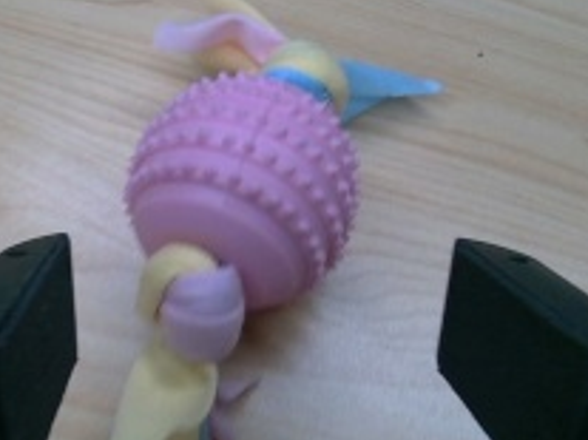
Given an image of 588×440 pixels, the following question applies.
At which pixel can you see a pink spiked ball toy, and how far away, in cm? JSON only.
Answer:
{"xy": [242, 188], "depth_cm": 12.7}

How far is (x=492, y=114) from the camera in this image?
21.8 centimetres

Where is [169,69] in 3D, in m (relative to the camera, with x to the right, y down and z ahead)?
(-0.044, -0.052, 0.215)

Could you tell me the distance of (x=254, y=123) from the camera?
13.4 centimetres

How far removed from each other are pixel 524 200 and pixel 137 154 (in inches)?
4.81

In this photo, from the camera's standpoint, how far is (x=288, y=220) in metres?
0.132

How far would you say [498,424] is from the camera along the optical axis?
0.090 meters

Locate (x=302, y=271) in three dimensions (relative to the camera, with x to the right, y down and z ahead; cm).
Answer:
(0.1, 1.2, 14.1)

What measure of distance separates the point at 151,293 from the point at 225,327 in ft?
0.058

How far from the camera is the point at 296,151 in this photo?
13.5 cm

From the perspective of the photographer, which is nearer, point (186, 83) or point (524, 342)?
point (524, 342)

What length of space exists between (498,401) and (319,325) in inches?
3.37

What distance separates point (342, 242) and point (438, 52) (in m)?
0.110

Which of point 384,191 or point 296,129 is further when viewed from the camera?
point 384,191

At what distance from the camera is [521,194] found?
7.98 inches

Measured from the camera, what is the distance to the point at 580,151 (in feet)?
0.701

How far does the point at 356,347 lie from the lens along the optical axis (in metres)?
0.171

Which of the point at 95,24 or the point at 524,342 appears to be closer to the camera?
the point at 524,342
